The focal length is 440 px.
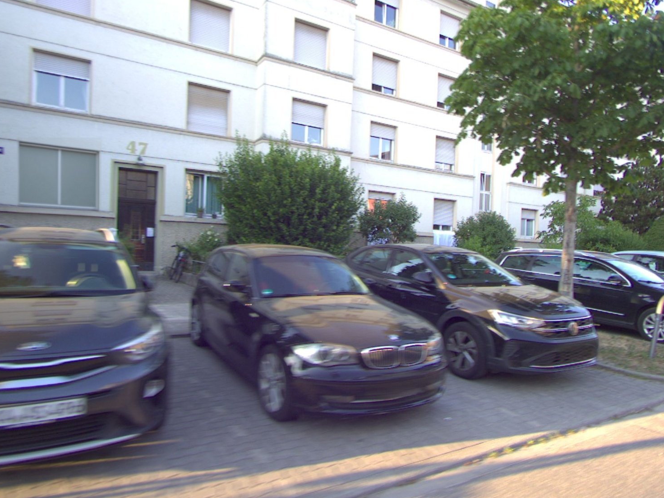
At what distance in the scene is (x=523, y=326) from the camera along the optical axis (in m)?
4.85

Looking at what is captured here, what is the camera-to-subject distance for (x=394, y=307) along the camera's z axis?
4.50 metres

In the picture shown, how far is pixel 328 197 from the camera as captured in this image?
43.2 ft

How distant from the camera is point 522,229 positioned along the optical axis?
27.1m

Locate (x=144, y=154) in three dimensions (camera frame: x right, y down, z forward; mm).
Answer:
(-6485, -3114, 15000)

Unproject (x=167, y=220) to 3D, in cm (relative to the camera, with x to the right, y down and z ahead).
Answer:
(-586, -97, 1547)

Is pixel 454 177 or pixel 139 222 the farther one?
pixel 454 177

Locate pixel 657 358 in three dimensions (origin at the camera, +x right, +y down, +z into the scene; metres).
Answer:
(4.31, 1.40, 6.14)

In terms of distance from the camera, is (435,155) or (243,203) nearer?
(243,203)

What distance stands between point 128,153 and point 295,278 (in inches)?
459

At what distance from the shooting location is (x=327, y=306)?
4050mm

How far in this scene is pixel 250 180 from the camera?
1329 cm

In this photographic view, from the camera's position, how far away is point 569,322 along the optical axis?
5090 mm

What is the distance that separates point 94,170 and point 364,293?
502 inches

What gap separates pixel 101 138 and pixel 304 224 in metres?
7.40

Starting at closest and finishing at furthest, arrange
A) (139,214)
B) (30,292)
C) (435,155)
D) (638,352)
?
(30,292) → (638,352) → (139,214) → (435,155)

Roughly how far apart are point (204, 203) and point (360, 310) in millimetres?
13968

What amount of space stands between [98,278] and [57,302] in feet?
3.73

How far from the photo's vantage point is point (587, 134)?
22.5 feet

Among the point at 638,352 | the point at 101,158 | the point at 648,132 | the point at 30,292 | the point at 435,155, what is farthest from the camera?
the point at 435,155

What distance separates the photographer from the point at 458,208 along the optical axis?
23738 mm

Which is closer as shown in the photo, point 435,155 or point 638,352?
point 638,352

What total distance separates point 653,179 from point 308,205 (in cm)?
2386
